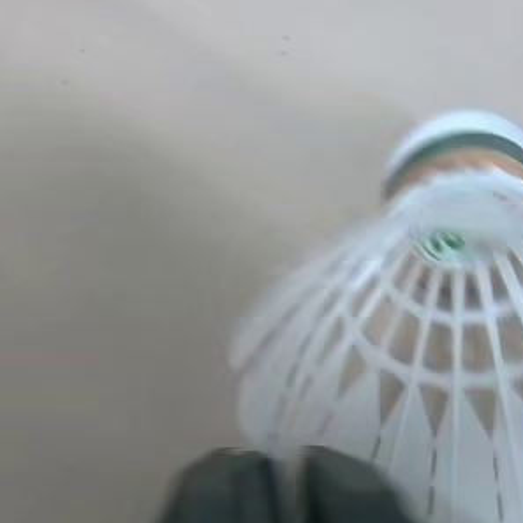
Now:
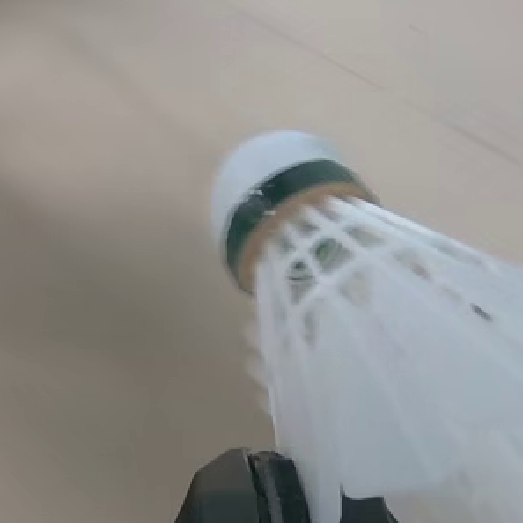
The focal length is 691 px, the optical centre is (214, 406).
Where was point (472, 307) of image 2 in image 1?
moved
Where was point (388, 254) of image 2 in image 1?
moved
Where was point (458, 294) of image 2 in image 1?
moved
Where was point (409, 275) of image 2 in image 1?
moved
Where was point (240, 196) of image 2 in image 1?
moved
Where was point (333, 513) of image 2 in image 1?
moved
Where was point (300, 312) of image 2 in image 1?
moved
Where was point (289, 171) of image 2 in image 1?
moved
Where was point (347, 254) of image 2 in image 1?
moved
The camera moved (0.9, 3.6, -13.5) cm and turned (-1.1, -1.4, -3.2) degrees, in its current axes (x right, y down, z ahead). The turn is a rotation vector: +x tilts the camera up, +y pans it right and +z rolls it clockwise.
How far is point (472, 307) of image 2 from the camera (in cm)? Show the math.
In image 1: it moved, so can't triangulate
Estimated depth ≈ 9.2 cm
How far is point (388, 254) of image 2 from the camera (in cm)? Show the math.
In image 1: it moved, so can't triangulate
Estimated depth ≈ 10.0 cm
